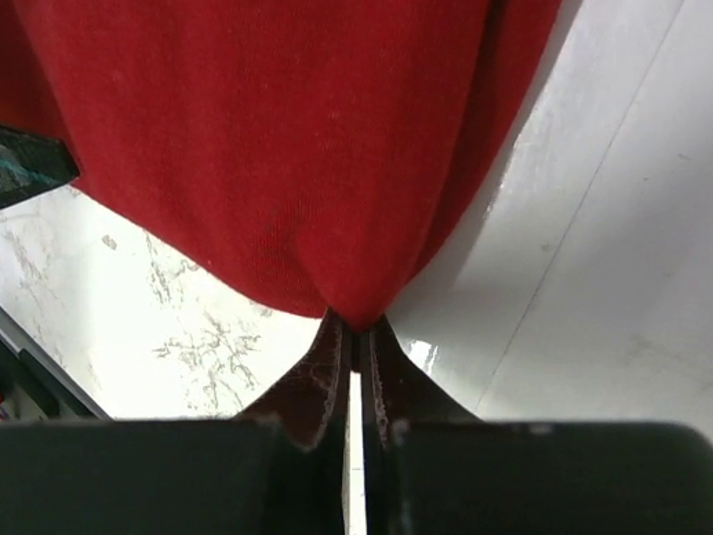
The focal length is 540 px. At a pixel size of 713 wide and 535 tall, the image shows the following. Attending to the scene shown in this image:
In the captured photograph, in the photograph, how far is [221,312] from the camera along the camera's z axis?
0.20 metres

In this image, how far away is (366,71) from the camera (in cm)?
10.7

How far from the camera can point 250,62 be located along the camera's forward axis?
125mm

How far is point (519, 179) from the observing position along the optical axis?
0.11 m

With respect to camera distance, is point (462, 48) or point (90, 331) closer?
point (462, 48)

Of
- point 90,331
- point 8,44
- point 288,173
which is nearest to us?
point 288,173

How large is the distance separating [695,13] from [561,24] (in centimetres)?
2.1

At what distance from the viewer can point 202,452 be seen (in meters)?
0.03

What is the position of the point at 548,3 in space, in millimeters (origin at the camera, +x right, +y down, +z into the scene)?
(34, -47, 92)

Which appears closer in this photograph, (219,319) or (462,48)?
(462,48)

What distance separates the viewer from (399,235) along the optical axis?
4.75 inches

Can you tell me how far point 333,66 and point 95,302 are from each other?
20.9 centimetres

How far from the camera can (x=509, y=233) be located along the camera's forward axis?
11.7 centimetres

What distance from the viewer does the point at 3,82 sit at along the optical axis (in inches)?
7.34

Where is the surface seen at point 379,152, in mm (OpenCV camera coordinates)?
(5, -24, 113)

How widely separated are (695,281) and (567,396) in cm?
4.1

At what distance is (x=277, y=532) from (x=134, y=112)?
142 millimetres

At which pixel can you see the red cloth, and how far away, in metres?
(272, 120), 0.129 metres
